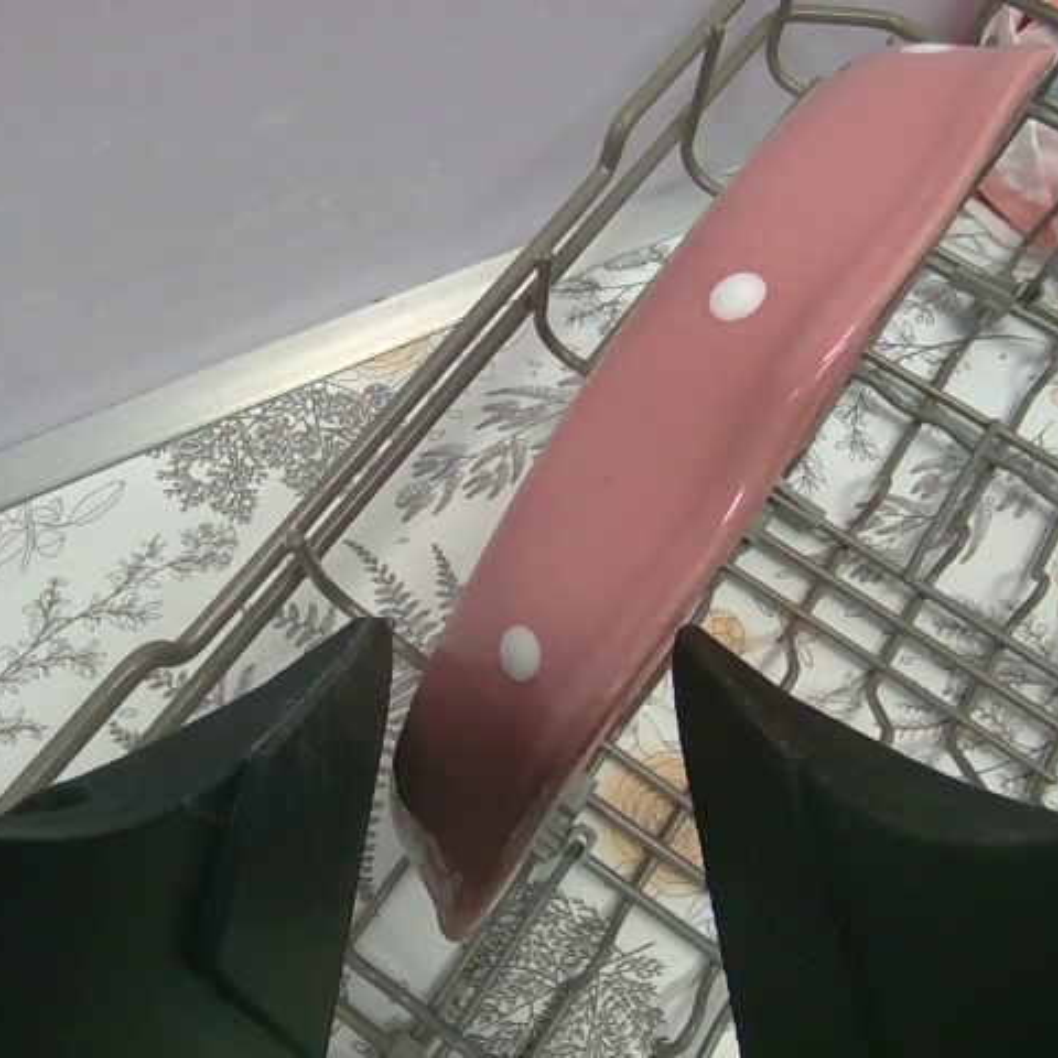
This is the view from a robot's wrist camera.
Along its longest axis, how long is the pink dotted plate?
(A) 0.19 m
(B) 0.09 m
(C) 0.13 m
=> C
distance from camera to the pink dotted plate?
(A) 0.03 m
(B) 0.05 m
(C) 0.01 m
(D) 0.09 m
=> D
